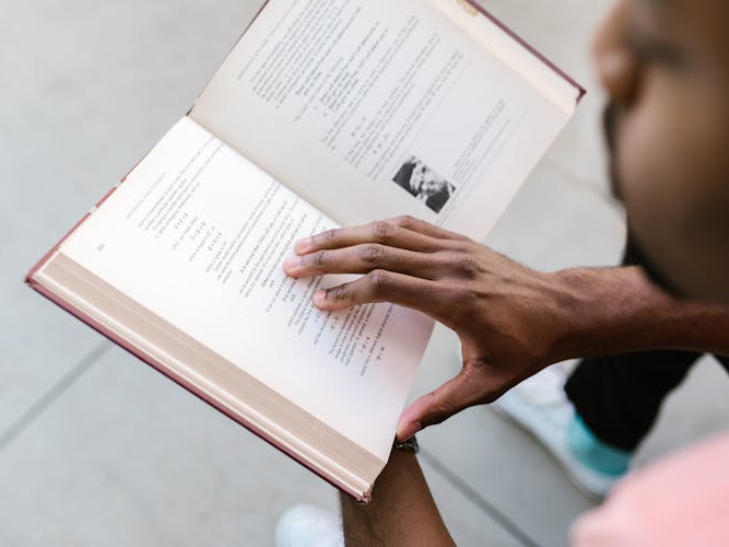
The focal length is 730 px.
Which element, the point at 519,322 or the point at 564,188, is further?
the point at 564,188

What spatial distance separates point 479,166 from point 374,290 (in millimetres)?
201

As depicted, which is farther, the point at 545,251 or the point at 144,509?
the point at 545,251

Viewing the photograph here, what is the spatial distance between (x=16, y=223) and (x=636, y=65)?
109 centimetres

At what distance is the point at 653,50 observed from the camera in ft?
1.13

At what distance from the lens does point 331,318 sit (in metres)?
0.67

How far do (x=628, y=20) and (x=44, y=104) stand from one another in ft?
3.84

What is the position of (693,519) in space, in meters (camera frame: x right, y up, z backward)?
(0.15, -0.11, -0.33)

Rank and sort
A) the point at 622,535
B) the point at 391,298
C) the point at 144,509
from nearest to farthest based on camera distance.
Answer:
the point at 622,535 → the point at 391,298 → the point at 144,509

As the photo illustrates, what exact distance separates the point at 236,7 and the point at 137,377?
77 cm

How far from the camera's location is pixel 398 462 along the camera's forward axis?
0.72m

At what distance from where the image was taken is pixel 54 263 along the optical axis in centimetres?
58

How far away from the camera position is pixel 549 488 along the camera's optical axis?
1203mm

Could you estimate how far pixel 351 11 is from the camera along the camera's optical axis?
29.1 inches

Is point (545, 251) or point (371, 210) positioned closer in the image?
point (371, 210)

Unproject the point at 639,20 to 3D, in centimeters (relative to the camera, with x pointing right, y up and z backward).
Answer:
(13, 12, -35)

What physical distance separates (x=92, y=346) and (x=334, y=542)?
18.9 inches

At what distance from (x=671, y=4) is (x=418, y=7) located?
0.47m

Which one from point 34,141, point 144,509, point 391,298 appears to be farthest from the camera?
point 34,141

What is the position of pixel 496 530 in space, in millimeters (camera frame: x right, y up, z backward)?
(209, -405, -1156)

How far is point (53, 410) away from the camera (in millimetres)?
1089

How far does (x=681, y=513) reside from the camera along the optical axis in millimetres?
332

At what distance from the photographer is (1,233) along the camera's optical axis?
1.18 metres
